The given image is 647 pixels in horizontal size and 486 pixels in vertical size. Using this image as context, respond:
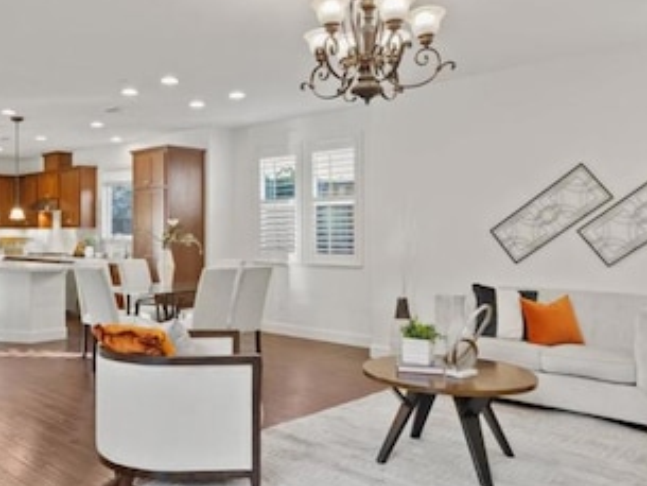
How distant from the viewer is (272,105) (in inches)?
272

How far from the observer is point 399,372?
12.1 feet

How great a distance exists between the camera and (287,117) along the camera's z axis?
765 cm

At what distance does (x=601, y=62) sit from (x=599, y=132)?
0.55m

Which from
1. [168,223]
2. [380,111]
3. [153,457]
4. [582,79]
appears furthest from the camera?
[168,223]

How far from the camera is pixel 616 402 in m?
4.62

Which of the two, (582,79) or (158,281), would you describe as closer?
(582,79)

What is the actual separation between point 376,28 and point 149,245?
5.80m

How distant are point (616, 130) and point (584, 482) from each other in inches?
116

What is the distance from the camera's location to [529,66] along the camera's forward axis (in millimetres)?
5814

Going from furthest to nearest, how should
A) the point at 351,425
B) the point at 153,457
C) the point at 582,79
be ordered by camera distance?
the point at 582,79 > the point at 351,425 > the point at 153,457

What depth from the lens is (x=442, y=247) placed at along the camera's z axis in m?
6.35

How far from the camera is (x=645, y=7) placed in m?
4.45

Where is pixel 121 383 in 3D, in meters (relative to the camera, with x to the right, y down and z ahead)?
(-1.01, 0.70, 2.99)

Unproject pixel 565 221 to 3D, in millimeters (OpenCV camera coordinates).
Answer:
(1907, -179, 5670)

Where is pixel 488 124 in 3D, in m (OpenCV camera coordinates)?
(1.42, -1.08, 6.07)

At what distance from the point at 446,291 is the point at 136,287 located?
331cm

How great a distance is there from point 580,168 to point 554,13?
1.53m

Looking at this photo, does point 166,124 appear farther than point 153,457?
Yes

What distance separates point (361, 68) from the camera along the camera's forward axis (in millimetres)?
3289

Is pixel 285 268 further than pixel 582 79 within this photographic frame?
Yes

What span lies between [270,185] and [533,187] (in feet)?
10.7

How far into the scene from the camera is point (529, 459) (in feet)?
12.7
